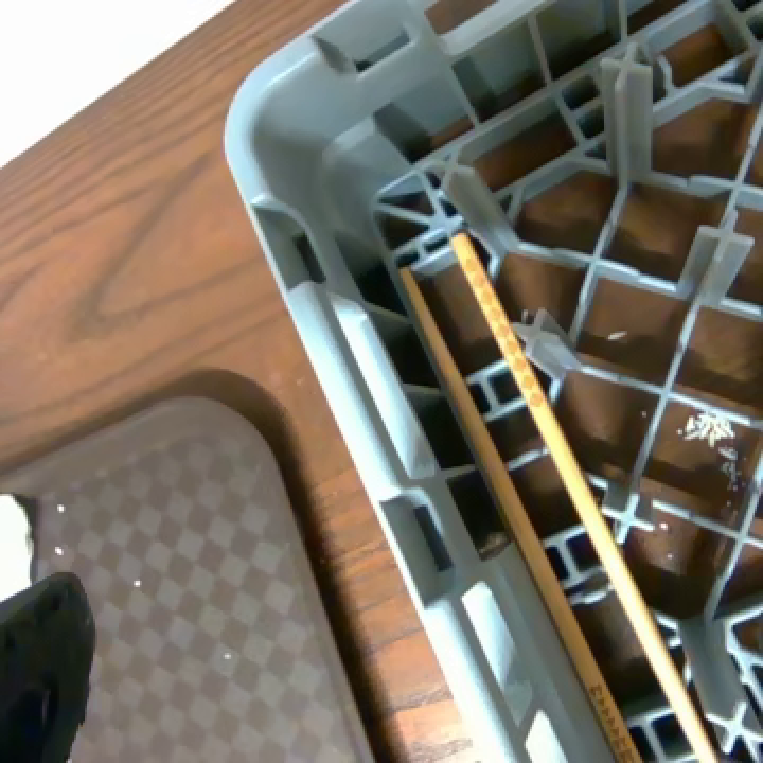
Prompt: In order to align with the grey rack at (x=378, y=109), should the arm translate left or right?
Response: Left.

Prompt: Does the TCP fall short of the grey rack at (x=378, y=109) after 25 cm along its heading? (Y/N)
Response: N.

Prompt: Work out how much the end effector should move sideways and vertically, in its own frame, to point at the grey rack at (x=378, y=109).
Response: Left by 1.5 cm, then up by 5.7 cm.

